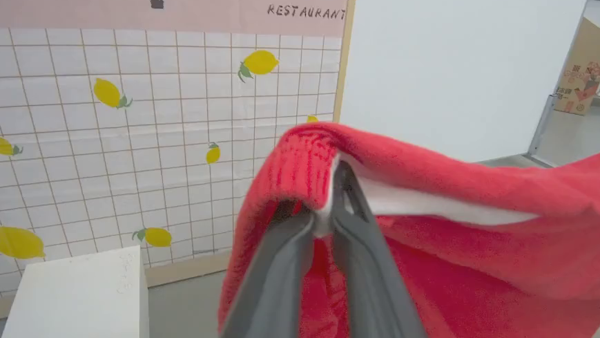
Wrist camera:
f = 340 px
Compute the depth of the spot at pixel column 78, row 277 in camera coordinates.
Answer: 68.0cm.
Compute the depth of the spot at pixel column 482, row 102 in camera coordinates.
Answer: 118.4cm.
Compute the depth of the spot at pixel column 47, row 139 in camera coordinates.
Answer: 58.7cm.
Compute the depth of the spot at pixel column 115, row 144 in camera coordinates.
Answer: 63.5cm.
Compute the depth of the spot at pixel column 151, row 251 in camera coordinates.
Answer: 78.9cm.
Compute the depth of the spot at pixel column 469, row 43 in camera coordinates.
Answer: 101.5cm.
